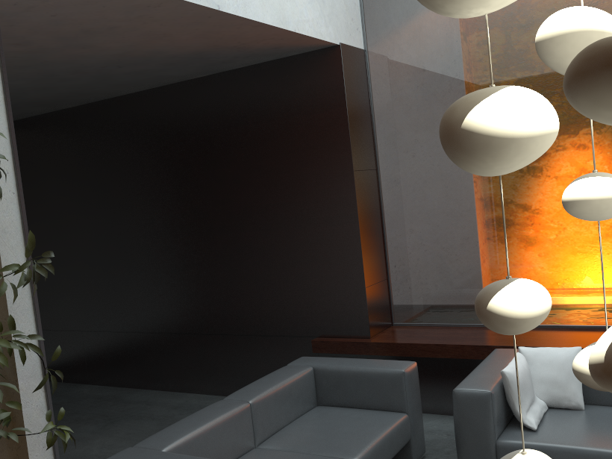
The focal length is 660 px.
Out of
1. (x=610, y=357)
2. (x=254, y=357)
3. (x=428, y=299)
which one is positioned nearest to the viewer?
(x=610, y=357)

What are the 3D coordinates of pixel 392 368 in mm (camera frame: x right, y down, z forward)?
(562, 905, 4304)

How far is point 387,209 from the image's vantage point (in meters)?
5.77

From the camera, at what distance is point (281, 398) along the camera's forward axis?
4201 millimetres

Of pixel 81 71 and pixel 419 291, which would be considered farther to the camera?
pixel 419 291

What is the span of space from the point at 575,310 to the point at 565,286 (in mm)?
196

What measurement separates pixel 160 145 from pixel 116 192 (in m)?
0.78

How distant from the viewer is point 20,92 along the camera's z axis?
5.89 meters

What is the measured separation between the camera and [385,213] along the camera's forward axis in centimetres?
578

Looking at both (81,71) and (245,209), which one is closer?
(81,71)

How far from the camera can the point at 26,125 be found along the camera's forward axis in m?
7.35

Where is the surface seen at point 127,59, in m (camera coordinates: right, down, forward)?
(-1.35, -1.29, 5.03)

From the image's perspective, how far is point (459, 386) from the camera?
379cm

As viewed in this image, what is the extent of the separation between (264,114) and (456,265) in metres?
2.08

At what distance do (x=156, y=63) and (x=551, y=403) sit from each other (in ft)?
12.4

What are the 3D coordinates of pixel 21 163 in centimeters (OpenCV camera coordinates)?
(-320, -74, 746)

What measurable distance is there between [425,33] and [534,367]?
284 cm

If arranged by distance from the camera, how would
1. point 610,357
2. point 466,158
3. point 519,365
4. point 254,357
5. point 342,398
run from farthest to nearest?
point 254,357
point 342,398
point 519,365
point 466,158
point 610,357

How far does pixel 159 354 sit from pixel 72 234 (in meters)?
1.65

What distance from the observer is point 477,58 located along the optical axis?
17.2ft

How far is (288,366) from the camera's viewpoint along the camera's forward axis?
4.63 m

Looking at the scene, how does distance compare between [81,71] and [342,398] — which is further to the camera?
[81,71]

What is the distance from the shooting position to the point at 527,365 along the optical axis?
12.9ft
